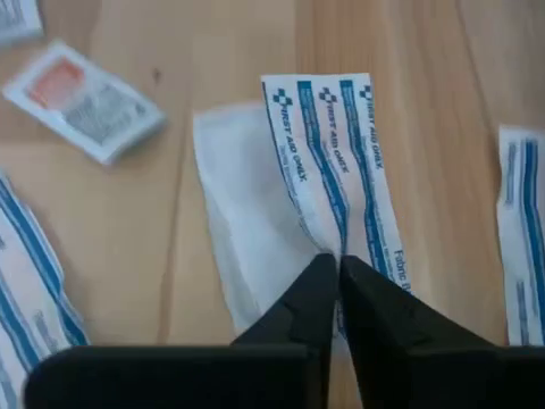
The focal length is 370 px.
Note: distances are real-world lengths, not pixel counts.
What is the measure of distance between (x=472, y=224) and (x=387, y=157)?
38mm

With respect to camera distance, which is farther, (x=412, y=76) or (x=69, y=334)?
(x=412, y=76)

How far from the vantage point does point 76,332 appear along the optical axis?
120 mm

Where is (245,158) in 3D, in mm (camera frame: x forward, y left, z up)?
(137, 9, 17)

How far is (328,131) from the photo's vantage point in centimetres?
13.6

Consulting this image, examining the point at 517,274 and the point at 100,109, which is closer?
the point at 517,274

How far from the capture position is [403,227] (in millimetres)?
125

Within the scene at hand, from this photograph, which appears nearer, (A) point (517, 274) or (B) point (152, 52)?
(A) point (517, 274)

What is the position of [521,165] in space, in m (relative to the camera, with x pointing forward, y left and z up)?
(0.129, -0.092, 0.015)

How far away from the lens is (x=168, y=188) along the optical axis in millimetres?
136

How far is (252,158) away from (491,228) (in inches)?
3.48

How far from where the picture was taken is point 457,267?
119mm

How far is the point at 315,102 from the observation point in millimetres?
139

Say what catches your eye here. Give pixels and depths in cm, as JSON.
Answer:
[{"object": "blue-striped packet", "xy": [338, 159], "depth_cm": 13.3}]

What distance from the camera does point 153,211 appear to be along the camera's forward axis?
0.436ft

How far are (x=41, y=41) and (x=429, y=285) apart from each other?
18.2 centimetres

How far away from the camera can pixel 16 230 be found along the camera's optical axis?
5.24 inches

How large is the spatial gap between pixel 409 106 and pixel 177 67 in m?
0.095
